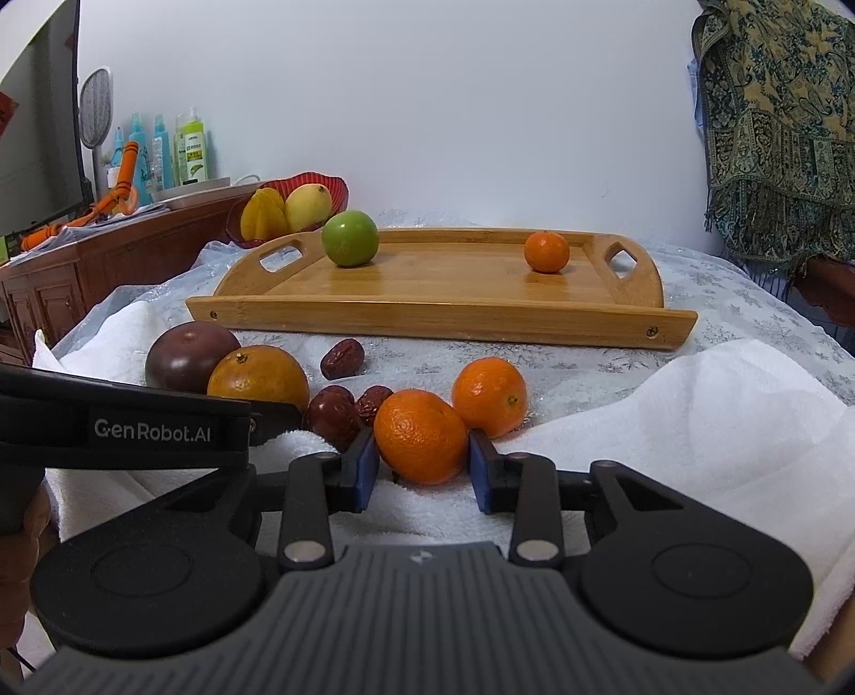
Is the sign of range_to(the tangerine at (548,249)) minus range_to(the round orange citrus fruit at (420,435)) negative or positive? -> Positive.
Is the sign of range_to(the round orange citrus fruit at (420,435)) minus range_to(the tangerine at (548,249)) positive or negative? -> Negative.
